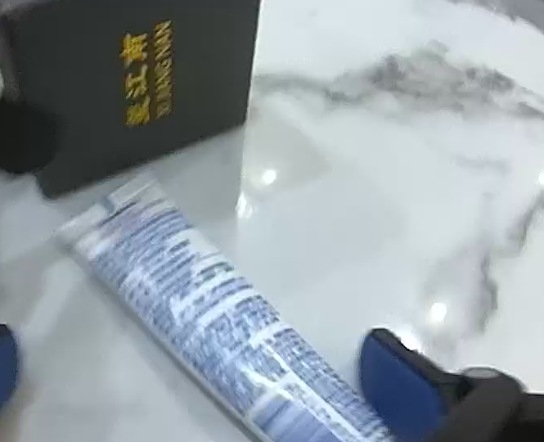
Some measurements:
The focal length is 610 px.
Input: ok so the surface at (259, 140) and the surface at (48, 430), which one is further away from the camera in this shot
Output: The surface at (259, 140)
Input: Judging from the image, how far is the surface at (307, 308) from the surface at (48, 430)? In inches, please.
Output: 3 inches
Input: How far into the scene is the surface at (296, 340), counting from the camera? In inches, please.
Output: 6 inches
